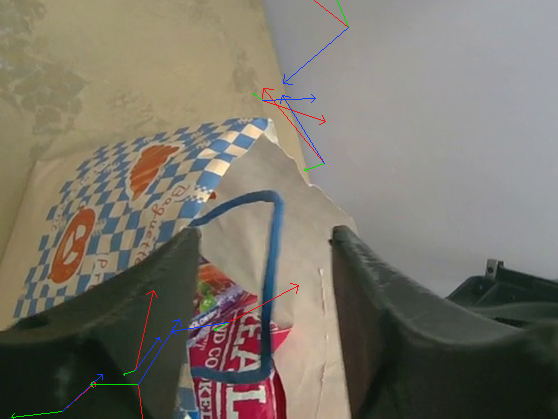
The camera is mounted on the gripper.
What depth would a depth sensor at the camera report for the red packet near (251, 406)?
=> I'd say 341 millimeters.
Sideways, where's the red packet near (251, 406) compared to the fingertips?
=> Roughly 22 millimeters to the left for the red packet near (251, 406).
